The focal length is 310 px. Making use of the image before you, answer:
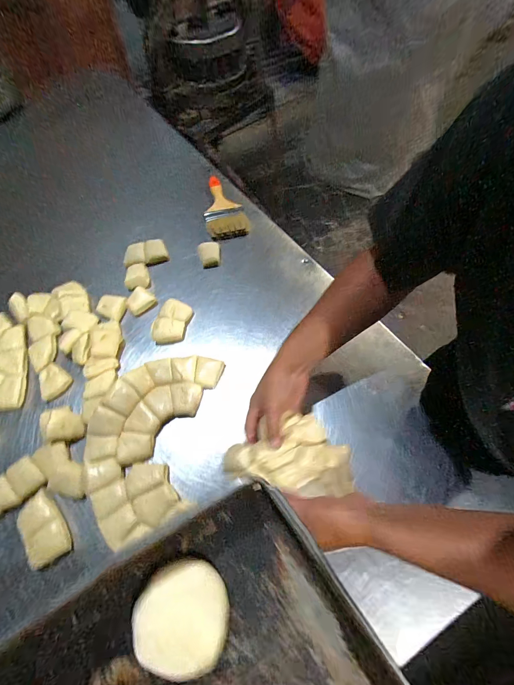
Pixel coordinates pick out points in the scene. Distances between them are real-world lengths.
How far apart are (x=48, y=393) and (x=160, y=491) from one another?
272 mm

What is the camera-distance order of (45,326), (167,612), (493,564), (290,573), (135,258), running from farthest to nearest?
(135,258), (45,326), (493,564), (290,573), (167,612)

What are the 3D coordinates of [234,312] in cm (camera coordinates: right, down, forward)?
(-4.6, -6.1, 63.4)

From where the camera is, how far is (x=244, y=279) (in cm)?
66.8

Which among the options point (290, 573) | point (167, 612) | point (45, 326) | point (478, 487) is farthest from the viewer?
point (45, 326)

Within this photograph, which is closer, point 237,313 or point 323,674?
point 323,674

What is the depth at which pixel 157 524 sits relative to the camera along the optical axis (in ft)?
1.473

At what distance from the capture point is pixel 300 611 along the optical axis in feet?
0.818

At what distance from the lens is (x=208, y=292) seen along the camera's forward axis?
0.653 metres

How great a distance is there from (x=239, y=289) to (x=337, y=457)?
37.4cm

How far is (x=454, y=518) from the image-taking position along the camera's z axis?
33.3 cm

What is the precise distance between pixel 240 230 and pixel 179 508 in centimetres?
56.7

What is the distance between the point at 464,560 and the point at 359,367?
0.315 metres

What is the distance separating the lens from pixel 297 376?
0.458 meters

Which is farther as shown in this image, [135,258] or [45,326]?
[135,258]

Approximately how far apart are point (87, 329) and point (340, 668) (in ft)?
1.979

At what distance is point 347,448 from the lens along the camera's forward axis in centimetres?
48.9

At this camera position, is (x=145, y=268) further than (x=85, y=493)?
Yes

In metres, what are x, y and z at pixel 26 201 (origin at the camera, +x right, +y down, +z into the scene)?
(-0.782, -0.480, 1.058)

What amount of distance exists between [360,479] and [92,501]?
0.411 m

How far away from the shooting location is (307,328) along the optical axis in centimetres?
46.4

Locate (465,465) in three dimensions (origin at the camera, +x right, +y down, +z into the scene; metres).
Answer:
(0.321, 0.190, 0.480)

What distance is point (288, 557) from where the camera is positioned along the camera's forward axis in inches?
10.25
